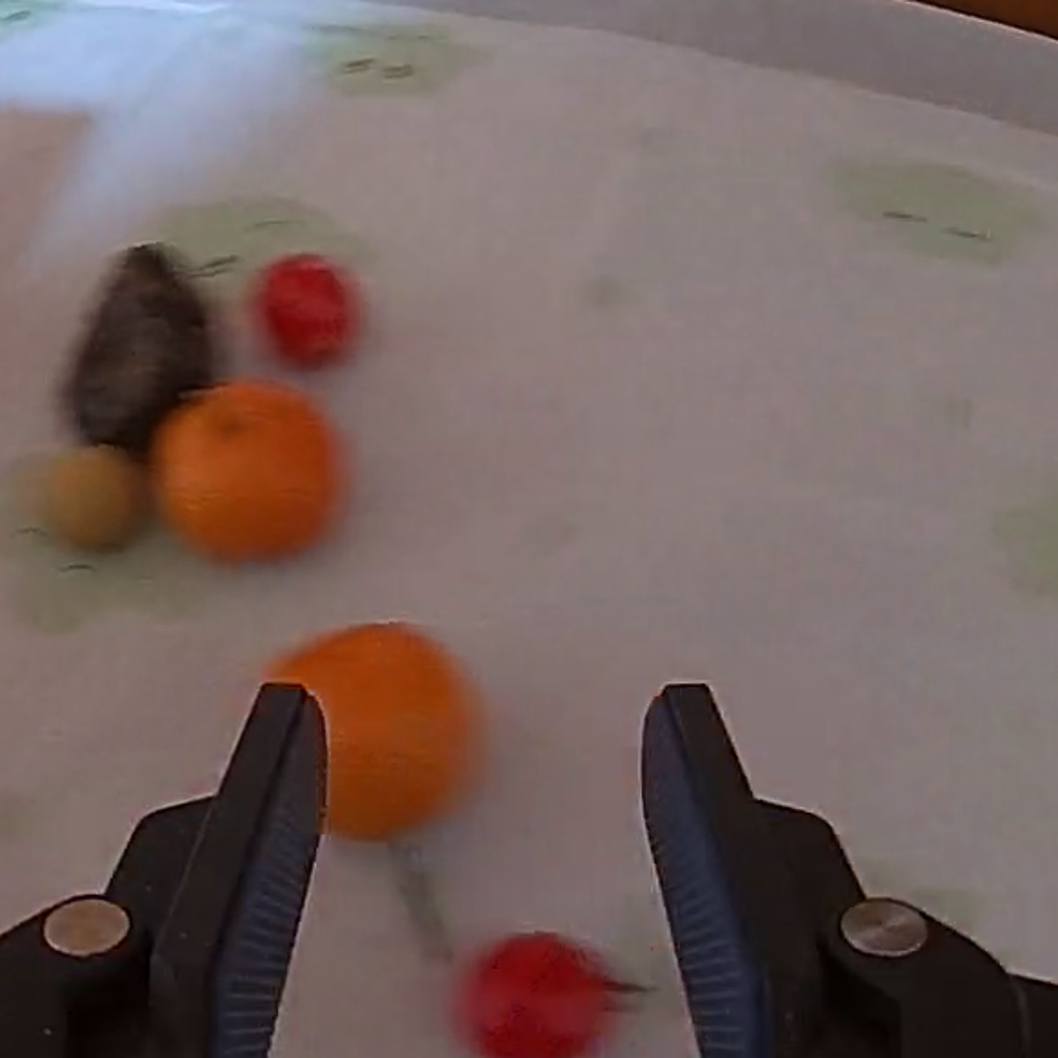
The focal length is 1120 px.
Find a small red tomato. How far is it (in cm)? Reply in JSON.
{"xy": [308, 308], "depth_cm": 26.8}
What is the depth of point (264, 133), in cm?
33.8
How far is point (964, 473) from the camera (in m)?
0.249
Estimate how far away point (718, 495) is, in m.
0.250
